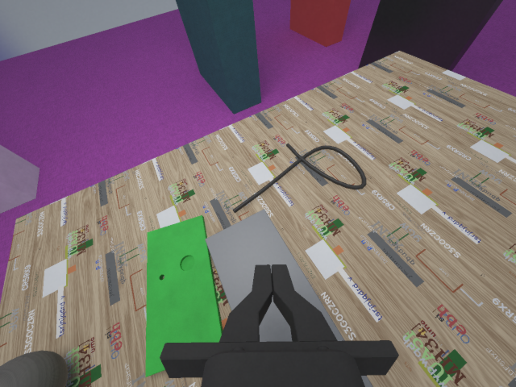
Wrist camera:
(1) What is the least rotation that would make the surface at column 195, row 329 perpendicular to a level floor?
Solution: roughly 90 degrees
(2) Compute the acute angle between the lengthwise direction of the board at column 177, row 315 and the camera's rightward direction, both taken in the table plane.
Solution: roughly 73 degrees
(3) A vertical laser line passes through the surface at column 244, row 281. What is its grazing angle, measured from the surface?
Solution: roughly 90 degrees
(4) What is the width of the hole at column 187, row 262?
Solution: roughly 2.1 centimeters
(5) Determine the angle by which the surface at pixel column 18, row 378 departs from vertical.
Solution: roughly 40 degrees
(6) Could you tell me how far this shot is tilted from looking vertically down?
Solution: roughly 32 degrees
